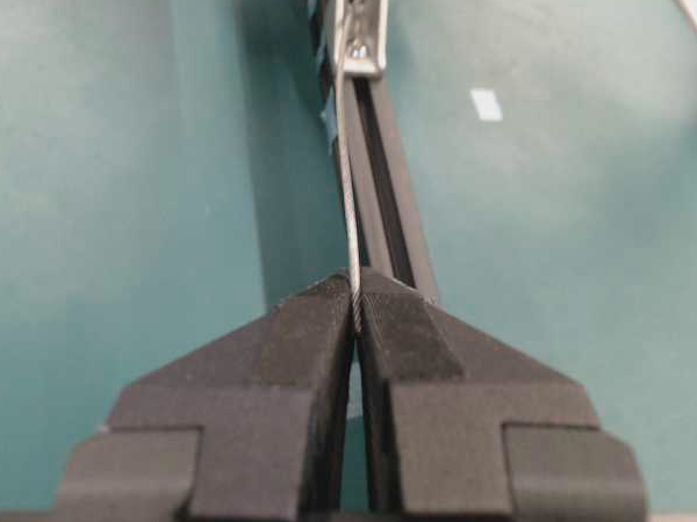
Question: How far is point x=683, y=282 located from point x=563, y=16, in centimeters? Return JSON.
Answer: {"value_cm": 15.5}

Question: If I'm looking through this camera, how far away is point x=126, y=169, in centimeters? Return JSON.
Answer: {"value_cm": 26.8}

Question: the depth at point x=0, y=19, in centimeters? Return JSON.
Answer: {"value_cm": 29.6}

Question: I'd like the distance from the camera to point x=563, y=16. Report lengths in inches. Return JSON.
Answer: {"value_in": 14.6}

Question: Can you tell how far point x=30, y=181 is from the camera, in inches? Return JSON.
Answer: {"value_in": 10.1}

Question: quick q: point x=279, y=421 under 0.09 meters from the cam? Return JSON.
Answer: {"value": true}

